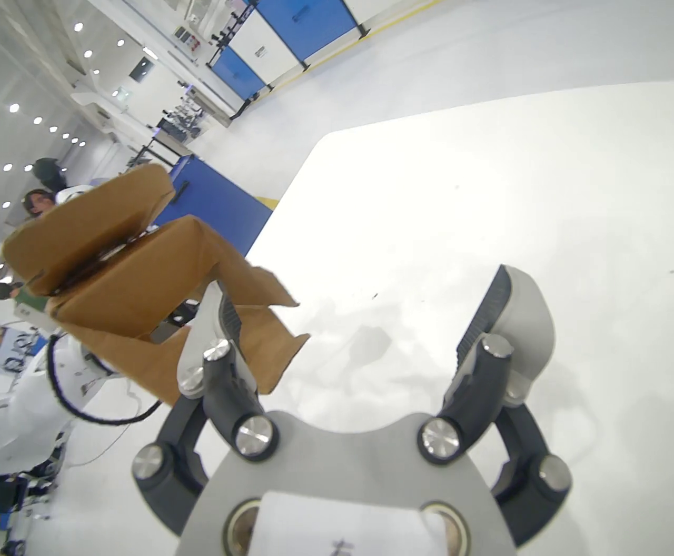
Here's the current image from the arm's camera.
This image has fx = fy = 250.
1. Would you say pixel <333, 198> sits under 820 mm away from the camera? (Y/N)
Y.
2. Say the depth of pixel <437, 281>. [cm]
33.4 cm or so.
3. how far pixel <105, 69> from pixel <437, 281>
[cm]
About 732.9 cm apart.
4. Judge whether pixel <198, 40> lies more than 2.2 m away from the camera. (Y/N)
Y.
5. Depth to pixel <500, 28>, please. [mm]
The camera is 1634 mm from pixel <500, 28>.
